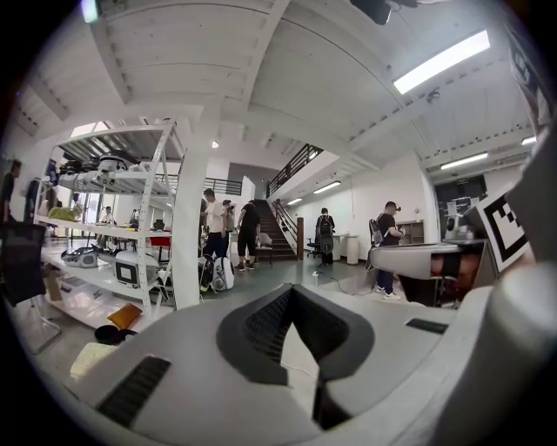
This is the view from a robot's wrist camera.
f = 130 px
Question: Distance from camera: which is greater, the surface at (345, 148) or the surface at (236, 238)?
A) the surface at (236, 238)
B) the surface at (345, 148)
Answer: A)

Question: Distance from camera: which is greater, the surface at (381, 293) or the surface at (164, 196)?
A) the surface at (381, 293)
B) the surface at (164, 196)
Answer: A)

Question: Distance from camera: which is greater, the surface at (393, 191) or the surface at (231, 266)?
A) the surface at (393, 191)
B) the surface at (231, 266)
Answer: A)

